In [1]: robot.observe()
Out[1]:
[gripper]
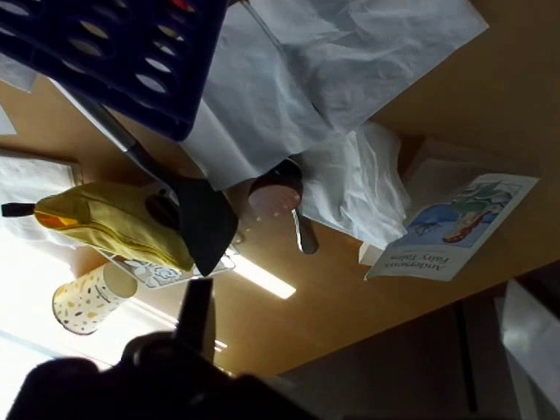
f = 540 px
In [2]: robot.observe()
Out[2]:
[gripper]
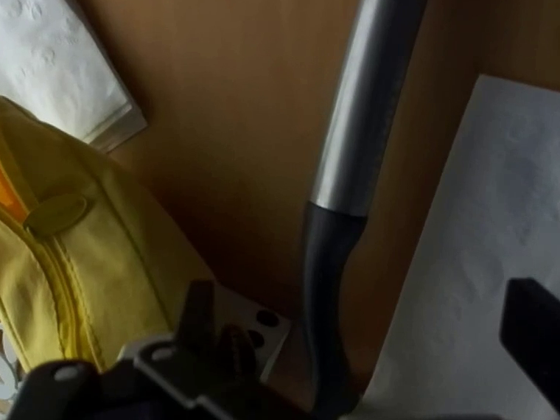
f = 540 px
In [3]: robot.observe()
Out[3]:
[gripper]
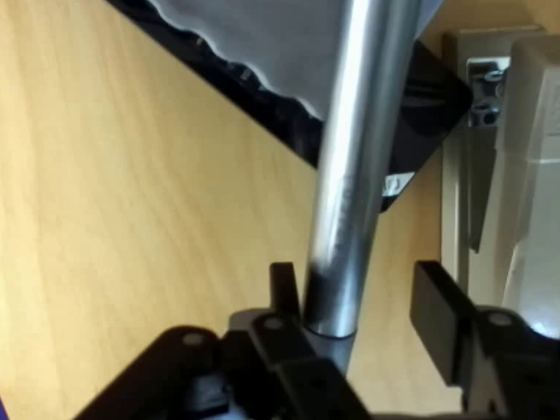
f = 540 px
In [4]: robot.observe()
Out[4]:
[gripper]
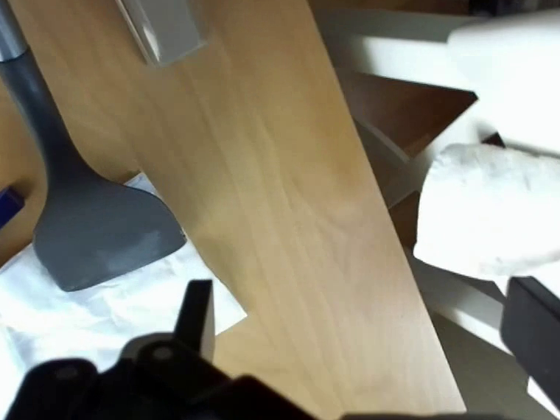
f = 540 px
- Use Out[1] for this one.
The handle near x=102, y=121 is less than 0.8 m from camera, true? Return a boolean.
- True
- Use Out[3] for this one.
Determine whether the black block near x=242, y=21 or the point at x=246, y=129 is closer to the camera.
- Measured from the camera, the closer of the black block near x=242, y=21 and the point at x=246, y=129 is the black block near x=242, y=21.
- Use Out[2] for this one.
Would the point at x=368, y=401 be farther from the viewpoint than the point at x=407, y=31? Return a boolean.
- True
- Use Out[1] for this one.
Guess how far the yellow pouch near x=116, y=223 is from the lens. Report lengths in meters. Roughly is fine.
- As far as I can tell, the yellow pouch near x=116, y=223 is 0.60 m from the camera.
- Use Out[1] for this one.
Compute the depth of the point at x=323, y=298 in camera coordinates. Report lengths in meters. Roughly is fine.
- From where the picture was taken, the point at x=323, y=298 is about 0.81 m away.
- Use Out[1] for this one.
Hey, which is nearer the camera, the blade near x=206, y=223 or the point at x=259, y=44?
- Of the blade near x=206, y=223 and the point at x=259, y=44, nearest the camera position is the point at x=259, y=44.
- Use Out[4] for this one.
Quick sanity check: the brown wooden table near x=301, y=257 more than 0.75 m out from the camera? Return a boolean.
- False
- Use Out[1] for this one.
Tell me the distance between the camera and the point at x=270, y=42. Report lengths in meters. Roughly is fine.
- The range from the camera to the point at x=270, y=42 is 0.49 m.
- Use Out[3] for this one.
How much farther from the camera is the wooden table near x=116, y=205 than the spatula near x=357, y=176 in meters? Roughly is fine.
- Subtracting the depth of the spatula near x=357, y=176 from that of the wooden table near x=116, y=205 gives 0.06 m.
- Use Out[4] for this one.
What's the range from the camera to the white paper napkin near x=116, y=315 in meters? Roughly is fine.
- Along the camera's viewing axis, the white paper napkin near x=116, y=315 is 0.41 m out.
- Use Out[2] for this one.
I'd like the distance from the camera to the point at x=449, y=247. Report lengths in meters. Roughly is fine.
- In camera coordinates, the point at x=449, y=247 has a depth of 0.22 m.
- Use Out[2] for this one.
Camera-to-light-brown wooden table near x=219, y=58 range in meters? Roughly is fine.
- The camera is separated from the light-brown wooden table near x=219, y=58 by 0.23 m.
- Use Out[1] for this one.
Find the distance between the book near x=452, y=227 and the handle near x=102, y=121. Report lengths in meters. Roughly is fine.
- The distance of the book near x=452, y=227 from the handle near x=102, y=121 is about 0.40 m.
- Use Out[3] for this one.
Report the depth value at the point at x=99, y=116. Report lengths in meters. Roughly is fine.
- The z-distance from the camera to the point at x=99, y=116 is 0.20 m.
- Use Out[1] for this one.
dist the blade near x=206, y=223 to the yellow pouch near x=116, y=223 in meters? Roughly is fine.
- The blade near x=206, y=223 and the yellow pouch near x=116, y=223 are 0.10 m apart.
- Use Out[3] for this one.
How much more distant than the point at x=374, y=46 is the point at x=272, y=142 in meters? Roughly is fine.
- The point at x=272, y=142 is farther from the camera than the point at x=374, y=46 by 0.08 m.
